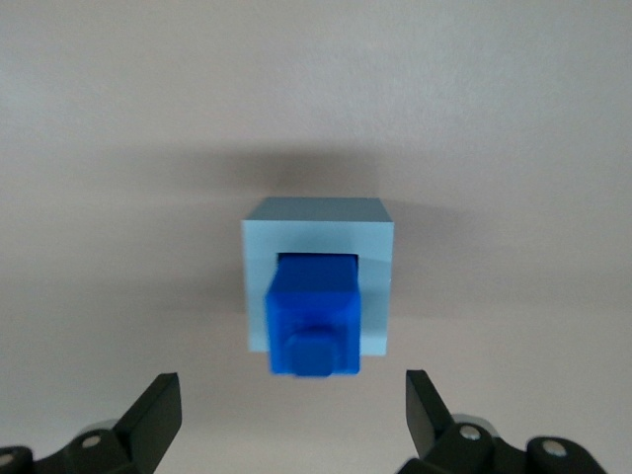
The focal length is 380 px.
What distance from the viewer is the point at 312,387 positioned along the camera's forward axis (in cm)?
35.1

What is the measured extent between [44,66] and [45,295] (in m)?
0.19

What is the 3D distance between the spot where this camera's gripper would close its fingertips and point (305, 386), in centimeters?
21.4

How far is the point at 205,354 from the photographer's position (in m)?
0.34

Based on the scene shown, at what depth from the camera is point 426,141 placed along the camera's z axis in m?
0.29

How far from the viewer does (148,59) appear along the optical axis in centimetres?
28.1

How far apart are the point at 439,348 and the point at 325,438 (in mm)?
143

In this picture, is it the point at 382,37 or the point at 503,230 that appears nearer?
the point at 382,37

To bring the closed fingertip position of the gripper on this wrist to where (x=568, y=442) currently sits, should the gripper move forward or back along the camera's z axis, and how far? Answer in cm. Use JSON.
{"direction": "back", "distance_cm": 6.5}

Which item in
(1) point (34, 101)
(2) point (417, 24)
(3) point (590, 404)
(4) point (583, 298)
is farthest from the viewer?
(3) point (590, 404)

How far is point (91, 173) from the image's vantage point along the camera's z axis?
30.4cm

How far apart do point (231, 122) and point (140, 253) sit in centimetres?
13.5

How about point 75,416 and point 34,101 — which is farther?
point 75,416

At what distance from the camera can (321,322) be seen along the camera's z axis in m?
0.18

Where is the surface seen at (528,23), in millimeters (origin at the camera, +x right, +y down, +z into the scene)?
(148, -152, 267)

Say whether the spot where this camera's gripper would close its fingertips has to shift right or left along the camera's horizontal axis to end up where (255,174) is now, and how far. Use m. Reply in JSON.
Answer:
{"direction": "left", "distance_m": 0.042}

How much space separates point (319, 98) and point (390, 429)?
30.5cm

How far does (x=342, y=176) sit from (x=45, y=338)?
12.10 inches

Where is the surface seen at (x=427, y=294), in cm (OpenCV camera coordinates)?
(9.1, 4.9, 32.4)

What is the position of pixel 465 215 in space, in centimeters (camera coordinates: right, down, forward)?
(11.7, -1.8, 30.5)

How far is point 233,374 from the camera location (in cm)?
35.0

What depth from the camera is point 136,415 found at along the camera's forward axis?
109 mm

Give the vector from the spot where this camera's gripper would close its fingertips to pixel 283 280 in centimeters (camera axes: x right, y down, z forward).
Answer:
(-0.9, -3.1, 4.3)

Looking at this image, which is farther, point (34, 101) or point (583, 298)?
point (583, 298)

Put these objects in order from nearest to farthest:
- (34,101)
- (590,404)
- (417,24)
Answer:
(417,24)
(34,101)
(590,404)

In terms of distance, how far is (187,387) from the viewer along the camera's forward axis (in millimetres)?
355

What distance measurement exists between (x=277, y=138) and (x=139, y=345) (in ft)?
0.74
